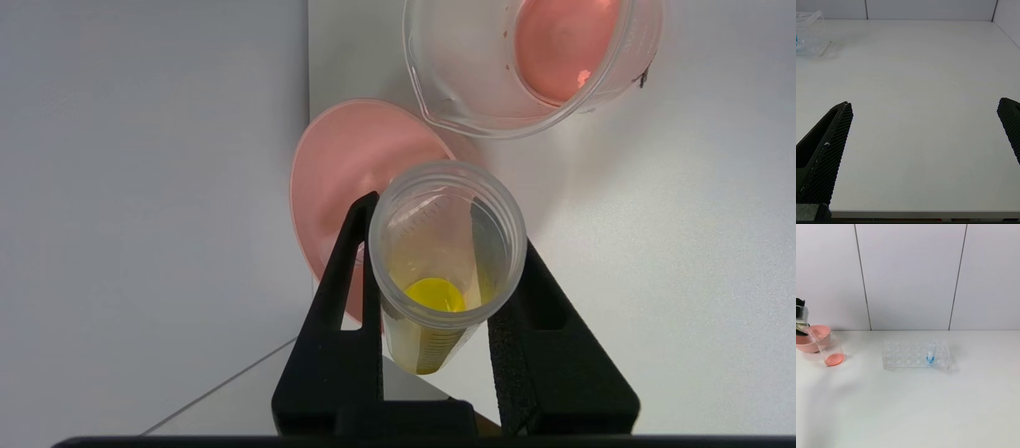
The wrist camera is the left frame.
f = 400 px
> Which is at less depth: the spot at pixel column 552, row 34 or the spot at pixel column 341, row 396? Tell me briefly.
Going with the spot at pixel column 341, row 396.
> I want to know how far the spot at pixel column 93, row 243 is from the camera. Measure in inches. Tell me briefly.
It's 9.7 inches away.
> Estimate how far the spot at pixel column 574, row 380 lies from the spot at pixel column 773, row 223 in the physical scene. Measure in inches. Tell me briefly.
7.7 inches
> What distance is there between the spot at pixel column 299, row 286 and the spot at pixel column 682, row 217, in inches? Tell me briefly.
Around 12.7 inches.
> Find the depth of the spot at pixel column 682, row 217. Measure in inches. Tell me briefly.
Depth: 8.3 inches.
> distance the spot at pixel column 552, row 34 and the spot at pixel column 93, row 243
Measure in inches. Tell me briefly.
They're about 11.7 inches apart.
> Which object, the spot at pixel column 773, row 223 or the spot at pixel column 574, row 380, has more distance to the camera? Tell me briefly.
The spot at pixel column 773, row 223, it's more distant.
> what is distance of the spot at pixel column 299, row 286 to the camera
Measure in inches. Tell me briefly.
Estimated at 16.0 inches.
